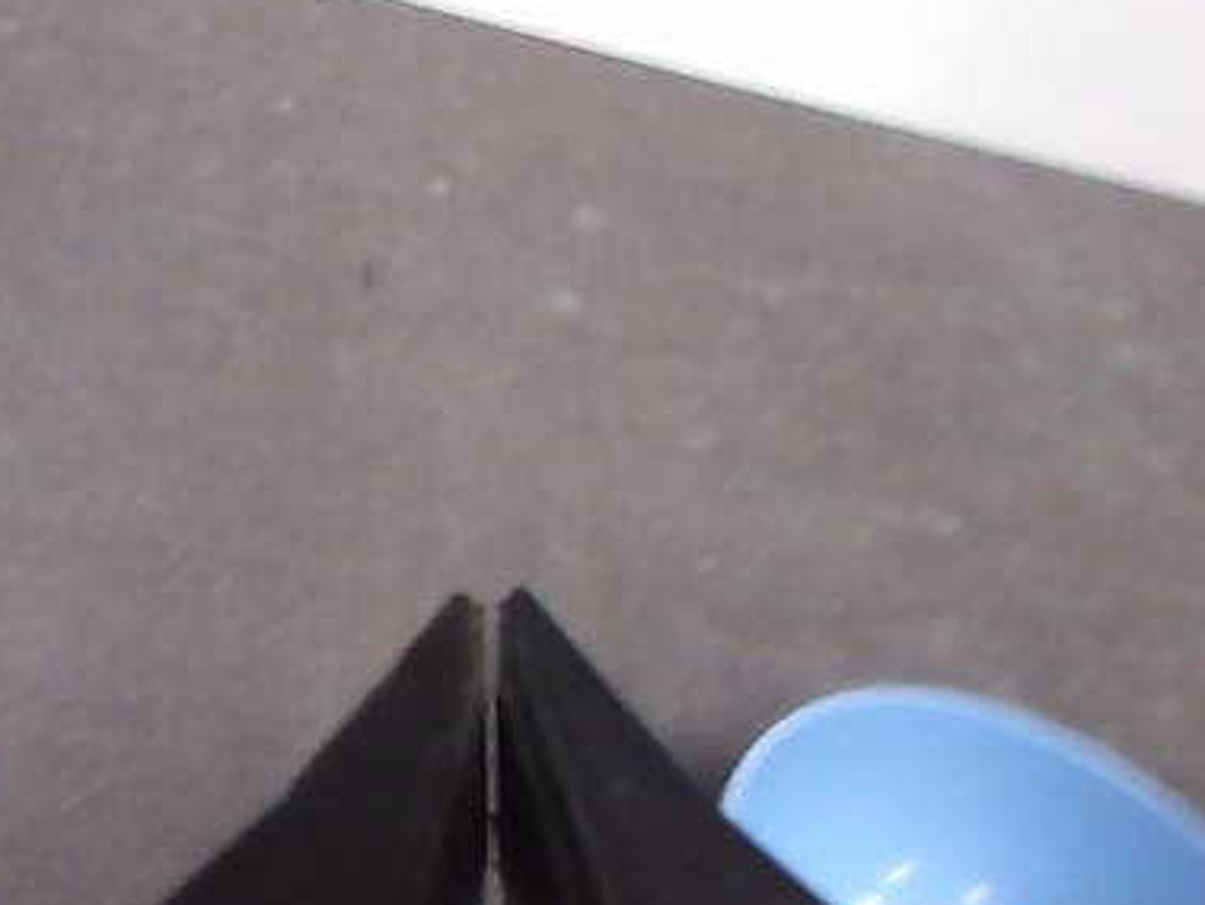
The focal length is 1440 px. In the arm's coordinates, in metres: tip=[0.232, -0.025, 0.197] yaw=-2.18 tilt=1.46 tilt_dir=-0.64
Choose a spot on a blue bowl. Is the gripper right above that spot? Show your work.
Blue bowl: at (1028, 877)
Going straight down, the gripper lands: below the picture
Error right in the picture ≈ 0.168 m
Error up in the picture ≈ 0.138 m
Picture right, in the arm's axes = (cos(yaw), sin(yaw)) = (cos(-2.18), sin(-2.18)) = (-0.572, -0.820)
Picture up, in the arm's axes = (-sin(yaw), cos(yaw)) = (0.820, -0.572)
Move = error right * picture right + error up * picture up = 0.168 * (-0.572, -0.820) + 0.138 * (0.820, -0.572) = (0.017, -0.217) m
Target = tip + move = (0.232, -0.025) + (0.017, -0.217) = (0.249, -0.242) m
Length of the move = sqrt(0.017^2 + (-0.217)^2) = 0.218 m
Lined up (within 0.02 m)? 0.218 >= 0.02, so no
